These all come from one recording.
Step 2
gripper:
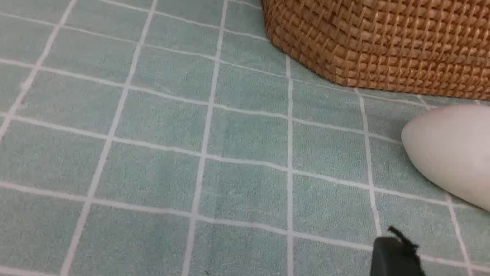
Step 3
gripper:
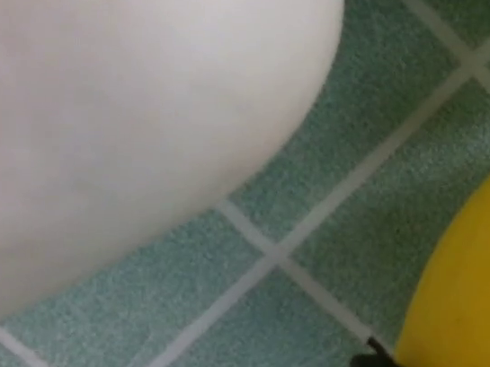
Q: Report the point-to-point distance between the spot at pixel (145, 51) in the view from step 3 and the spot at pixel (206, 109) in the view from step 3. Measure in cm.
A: 1.0 cm
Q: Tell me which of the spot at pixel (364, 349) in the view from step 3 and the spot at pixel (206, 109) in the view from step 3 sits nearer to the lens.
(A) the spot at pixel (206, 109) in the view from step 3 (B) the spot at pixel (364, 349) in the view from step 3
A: A
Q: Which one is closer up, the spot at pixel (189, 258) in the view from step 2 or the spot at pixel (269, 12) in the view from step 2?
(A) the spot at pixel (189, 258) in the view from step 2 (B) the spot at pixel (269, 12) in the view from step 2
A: A
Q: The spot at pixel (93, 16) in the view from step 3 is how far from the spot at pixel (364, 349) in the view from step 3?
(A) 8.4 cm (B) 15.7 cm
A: A
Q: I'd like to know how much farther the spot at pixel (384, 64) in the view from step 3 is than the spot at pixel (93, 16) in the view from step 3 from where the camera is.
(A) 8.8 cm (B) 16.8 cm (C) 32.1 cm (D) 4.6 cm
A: D
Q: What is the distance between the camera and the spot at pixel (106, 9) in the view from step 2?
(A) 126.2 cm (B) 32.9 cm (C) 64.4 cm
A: B
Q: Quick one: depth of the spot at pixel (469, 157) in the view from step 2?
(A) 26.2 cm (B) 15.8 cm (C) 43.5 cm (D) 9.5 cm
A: A
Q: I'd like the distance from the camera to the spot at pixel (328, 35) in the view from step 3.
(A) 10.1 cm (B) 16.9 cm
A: A
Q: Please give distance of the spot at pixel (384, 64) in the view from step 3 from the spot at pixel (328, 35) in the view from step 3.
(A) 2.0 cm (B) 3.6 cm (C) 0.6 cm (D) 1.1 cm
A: B
